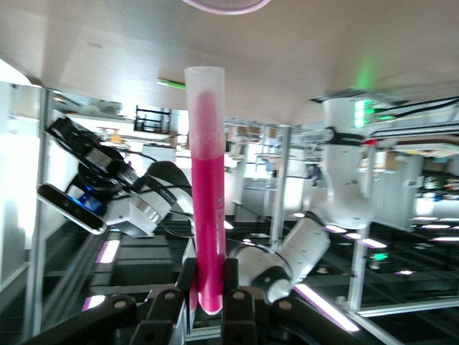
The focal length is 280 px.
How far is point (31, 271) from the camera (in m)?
1.169
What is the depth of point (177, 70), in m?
0.749
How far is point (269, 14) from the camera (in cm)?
42.8
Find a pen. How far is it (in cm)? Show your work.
Position in the image: (209, 180)
Opposite edges: (192, 190), (224, 190)
Size in pixels = 224 − 192 = 32 px
Actual size ≈ 1.5 cm
Depth = focal length × actual size ÷ size in pixels = 280 × 1.5 ÷ 32 = 13.1 cm
